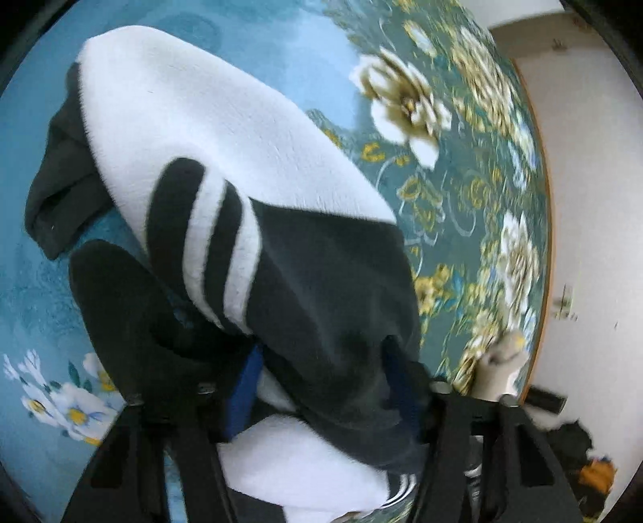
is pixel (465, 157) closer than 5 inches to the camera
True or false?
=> False.
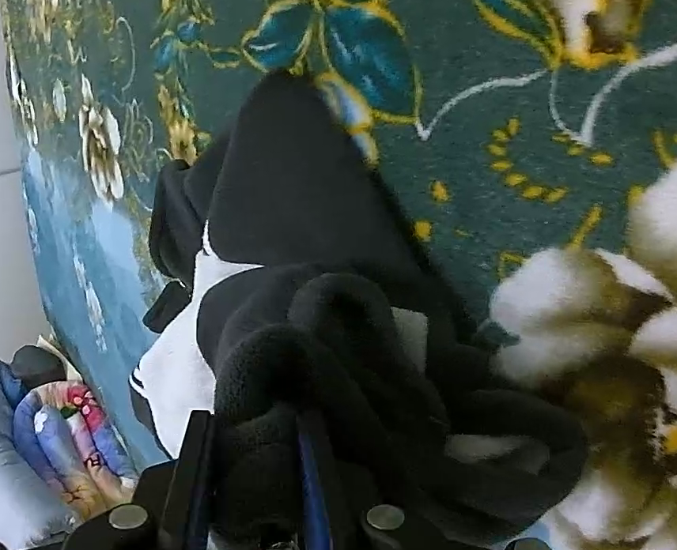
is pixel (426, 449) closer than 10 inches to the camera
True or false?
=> True.
